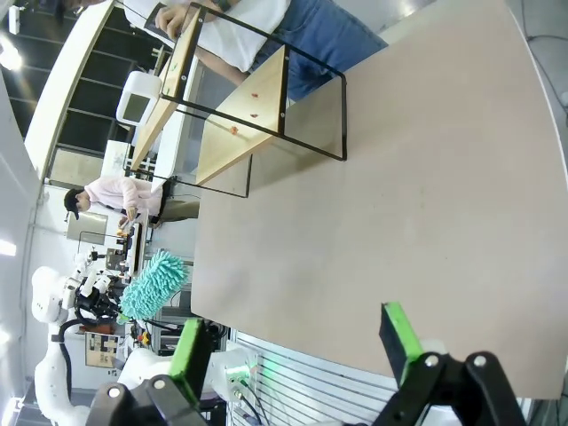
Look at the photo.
**Along the viewing direction, how far away is the spot at pixel (511, 108)? I need it in cm. Just the number.**
33.7

**what depth is the spot at pixel (242, 228) at
I need it in cm. Just the number.**
91.4

**What's the z-distance of the spot at pixel (307, 166) from the camera? I need it in cm. Just the number.**
70.5

**please estimate depth for the spot at pixel (369, 295)
I need it in cm. Just the number.**
50.5

